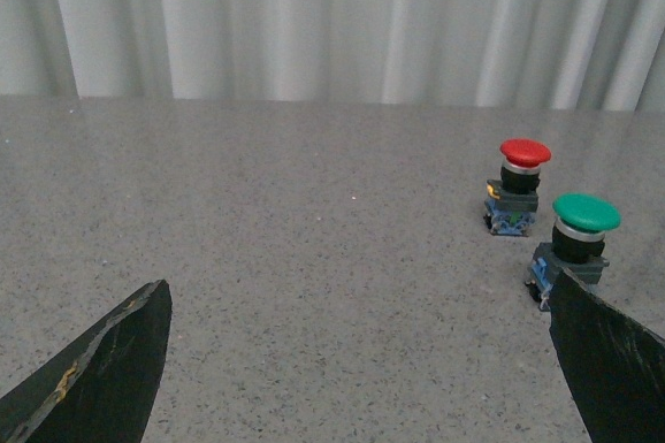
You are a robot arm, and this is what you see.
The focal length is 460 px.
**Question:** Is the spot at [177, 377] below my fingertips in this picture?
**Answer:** yes

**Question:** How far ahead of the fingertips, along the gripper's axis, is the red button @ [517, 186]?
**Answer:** 0.241 m

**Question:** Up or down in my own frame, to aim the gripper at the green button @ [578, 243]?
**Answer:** down

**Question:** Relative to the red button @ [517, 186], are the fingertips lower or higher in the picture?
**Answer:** lower

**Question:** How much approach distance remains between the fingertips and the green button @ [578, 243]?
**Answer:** 0.149 m

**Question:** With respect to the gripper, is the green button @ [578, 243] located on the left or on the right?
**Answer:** right

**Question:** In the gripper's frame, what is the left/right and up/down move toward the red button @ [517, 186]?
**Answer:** right 0.156 m, then down 0.108 m

